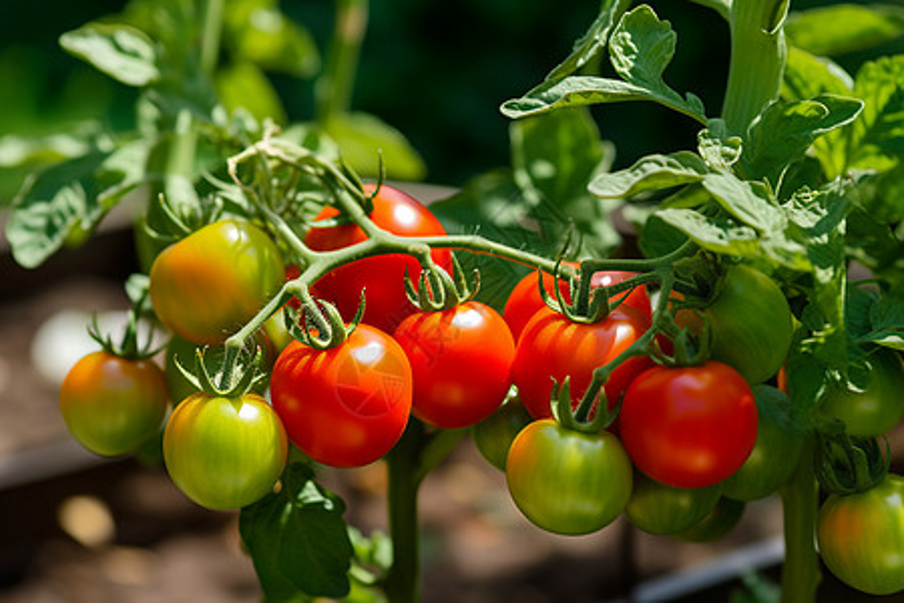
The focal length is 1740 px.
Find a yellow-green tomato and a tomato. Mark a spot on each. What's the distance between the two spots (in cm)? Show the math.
Yellow-green tomato: at (223, 449), depth ~ 56.0 cm
Tomato: at (378, 266), depth ~ 60.7 cm
Gap in the image plane ~ 7.7 cm
Depth gap = 60.7 - 56.0 = 4.7 cm
Straight-line distance = sqrt(gap in the image plane**2 + depth gap**2) = sqrt(7.7**2 + 4.7**2) = 9.0 cm
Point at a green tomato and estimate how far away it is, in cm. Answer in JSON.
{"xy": [215, 280], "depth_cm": 59.5}
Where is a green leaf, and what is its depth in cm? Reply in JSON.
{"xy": [651, 175], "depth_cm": 53.1}
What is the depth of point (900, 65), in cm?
62.1
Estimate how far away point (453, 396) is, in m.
0.588
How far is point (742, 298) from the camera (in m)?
0.557
